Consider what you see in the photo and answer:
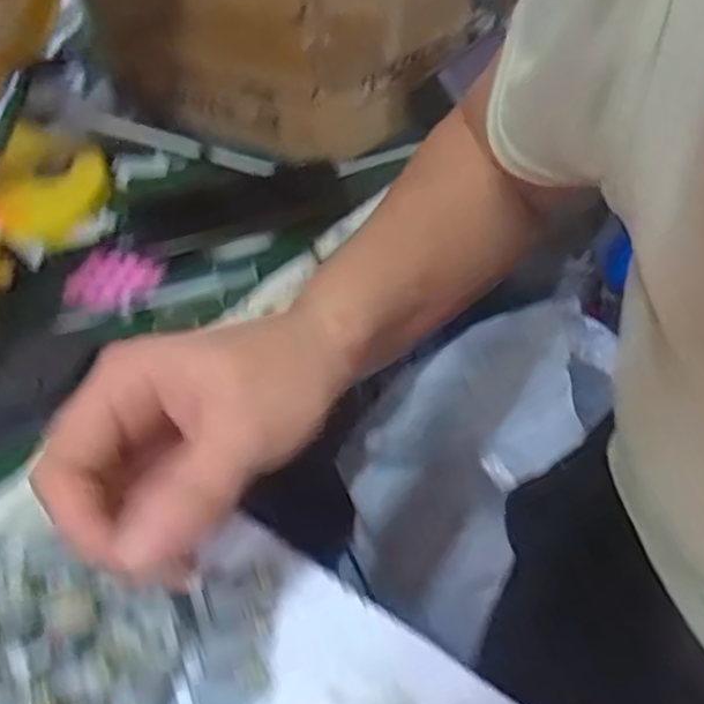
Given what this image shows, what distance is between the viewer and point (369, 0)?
1.919 feet

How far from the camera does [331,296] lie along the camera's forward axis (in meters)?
0.313

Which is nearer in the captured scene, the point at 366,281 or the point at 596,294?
the point at 366,281

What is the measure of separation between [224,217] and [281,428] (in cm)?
33.8

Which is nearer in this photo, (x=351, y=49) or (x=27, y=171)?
(x=351, y=49)

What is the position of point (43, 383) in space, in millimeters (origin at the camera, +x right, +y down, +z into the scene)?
(-180, 18, 452)

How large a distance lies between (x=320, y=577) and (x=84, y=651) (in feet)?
0.335

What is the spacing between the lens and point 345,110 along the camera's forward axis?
61.0 centimetres

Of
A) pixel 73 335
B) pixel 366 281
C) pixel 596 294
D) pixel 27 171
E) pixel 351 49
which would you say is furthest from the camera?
pixel 596 294

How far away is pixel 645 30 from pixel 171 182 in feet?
1.627

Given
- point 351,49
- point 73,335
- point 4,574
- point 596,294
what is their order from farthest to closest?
point 596,294, point 351,49, point 73,335, point 4,574

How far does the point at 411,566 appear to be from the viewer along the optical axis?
35.24 inches

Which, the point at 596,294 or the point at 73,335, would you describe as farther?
the point at 596,294

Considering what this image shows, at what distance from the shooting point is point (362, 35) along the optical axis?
0.600m

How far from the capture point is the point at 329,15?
55.6cm

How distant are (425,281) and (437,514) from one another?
1.987 feet

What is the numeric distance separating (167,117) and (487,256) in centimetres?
44.5

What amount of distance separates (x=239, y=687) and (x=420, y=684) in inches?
3.00

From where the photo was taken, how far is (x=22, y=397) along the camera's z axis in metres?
0.451

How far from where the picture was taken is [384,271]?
1.102 feet

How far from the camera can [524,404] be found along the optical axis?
701mm

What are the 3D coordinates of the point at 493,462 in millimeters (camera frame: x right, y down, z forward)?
(136, 105, 690)

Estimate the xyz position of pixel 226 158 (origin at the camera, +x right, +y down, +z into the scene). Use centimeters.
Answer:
(-10.6, -16.7, 63.0)
